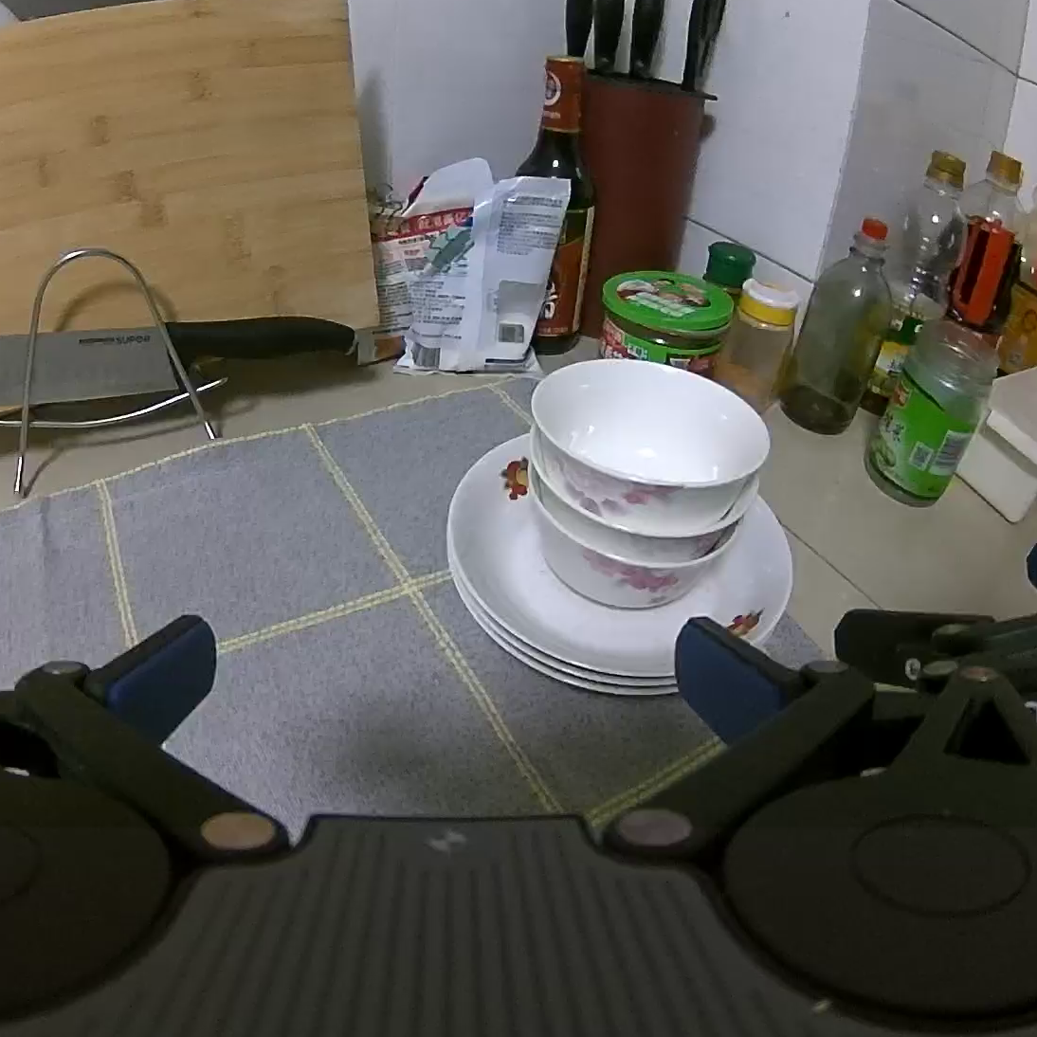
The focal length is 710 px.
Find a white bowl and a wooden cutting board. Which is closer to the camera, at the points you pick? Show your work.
White bowl: at (651, 449), depth ≈ 35.1 cm
Wooden cutting board: at (188, 137), depth ≈ 40.3 cm
Compare the depths: 35.1 < 40.3
Answer: white bowl
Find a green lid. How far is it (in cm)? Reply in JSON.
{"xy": [651, 300], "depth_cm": 50.5}
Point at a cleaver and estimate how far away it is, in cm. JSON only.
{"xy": [82, 364], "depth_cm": 40.0}
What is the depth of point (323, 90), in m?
0.437
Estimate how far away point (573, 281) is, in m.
0.547
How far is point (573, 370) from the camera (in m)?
0.337
